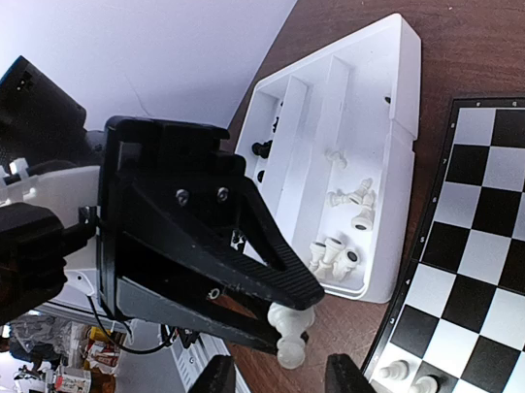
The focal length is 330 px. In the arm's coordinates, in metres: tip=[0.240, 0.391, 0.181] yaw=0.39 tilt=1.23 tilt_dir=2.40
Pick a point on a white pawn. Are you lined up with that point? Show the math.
White pawn: pixel (426, 386)
Where the gripper would land if lowered straight down: (461, 361)
Error right in the image ≈ -0.024 m
Error up in the image ≈ -0.012 m
Image right, in the arm's axes = (cos(yaw), sin(yaw)) = (cos(0.39), sin(0.39)) = (0.925, 0.380)
Image up, in the arm's axes = (-sin(yaw), cos(yaw)) = (-0.380, 0.925)
Move = error right × image right + error up × image up = -0.024 × (0.925, 0.380) + (-0.012) × (-0.380, 0.925) = (-0.018, -0.020) m
Goal = tip + move = (0.240, 0.391) + (-0.018, -0.020) = (0.222, 0.371) m
Distance to move = √((-0.018)² + (-0.020)²) = 0.027 m
Lined up (within 0.02 m)? 0.027 ≥ 0.02, so no
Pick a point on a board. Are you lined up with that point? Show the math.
Board: pixel (481, 318)
Where the gripper would land if lowered straight down: (461, 361)
Error right in the image ≈ 0.021 m
Error up in the image ≈ 0.024 m
Image right, in the arm's axes = (cos(yaw), sin(yaw)) = (cos(0.39), sin(0.39)) = (0.925, 0.380)
Image up, in the arm's axes = (-sin(yaw), cos(yaw)) = (-0.380, 0.925)
Move = error right × image right + error up × image up = 0.021 × (0.925, 0.380) + 0.024 × (-0.380, 0.925) = (0.010, 0.030) m
Goal = tip + move = (0.240, 0.391) + (0.010, 0.030) = (0.250, 0.421) m
Distance to move = √(0.010² + 0.030²) = 0.032 m
Lined up (within 0.02 m)? 0.032 ≥ 0.02, so no
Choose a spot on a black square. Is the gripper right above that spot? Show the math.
Black square: pixel (497, 207)
Where the gripper would land if lowered straight down: (461, 361)
Error right in the image ≈ 0.053 m
Error up in the image ≈ 0.090 m
Image right, in the arm's axes = (cos(yaw), sin(yaw)) = (cos(0.39), sin(0.39)) = (0.925, 0.380)
Image up, in the arm's axes = (-sin(yaw), cos(yaw)) = (-0.380, 0.925)
Move = error right × image right + error up × image up = 0.053 × (0.925, 0.380) + 0.090 × (-0.380, 0.925) = (0.015, 0.103) m
Goal = tip + move = (0.240, 0.391) + (0.015, 0.103) = (0.255, 0.494) m
Distance to move = √(0.015² + 0.103²) = 0.104 m
Lined up (within 0.02 m)? 0.104 ≥ 0.02, so no
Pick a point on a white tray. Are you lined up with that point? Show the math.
White tray: pixel (329, 105)
Where the gripper would land if lowered straight down: (461, 361)
Error right in the image ≈ -0.063 m
Error up in the image ≈ 0.282 m
Image right, in the arm's axes = (cos(yaw), sin(yaw)) = (cos(0.39), sin(0.39)) = (0.925, 0.380)
Image up, in the arm's axes = (-sin(yaw), cos(yaw)) = (-0.380, 0.925)
Move = error right × image right + error up × image up = -0.063 × (0.925, 0.380) + 0.282 × (-0.380, 0.925) = (-0.165, 0.237) m
Goal = tip + move = (0.240, 0.391) + (-0.165, 0.237) = (0.075, 0.628) m
Distance to move = √((-0.165)² + 0.237²) = 0.289 m
Lined up (within 0.02 m)? 0.289 ≥ 0.02, so no
